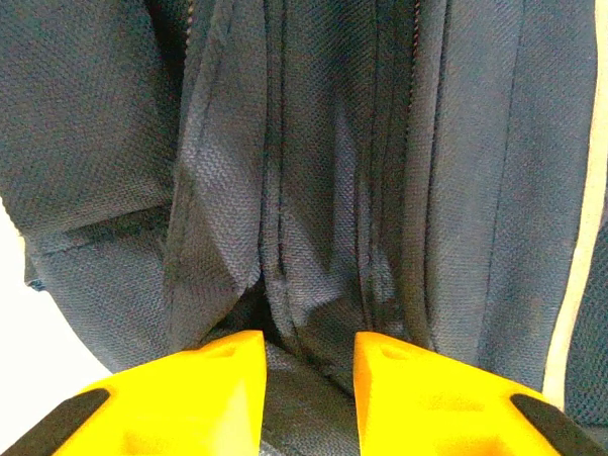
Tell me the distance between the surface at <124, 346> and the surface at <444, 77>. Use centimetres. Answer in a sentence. The actual distance between the surface at <124, 346> and the surface at <444, 77> is close to 9.1 cm.
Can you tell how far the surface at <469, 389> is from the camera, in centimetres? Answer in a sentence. The estimated depth of the surface at <469, 389> from the camera is 6.7 cm.
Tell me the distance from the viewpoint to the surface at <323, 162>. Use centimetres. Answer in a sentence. From the viewpoint of this photo, the surface at <323, 162> is 8.7 cm away.
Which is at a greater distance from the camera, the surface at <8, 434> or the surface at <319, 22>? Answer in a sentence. Of the surface at <8, 434> and the surface at <319, 22>, the one sitting further away is the surface at <8, 434>.
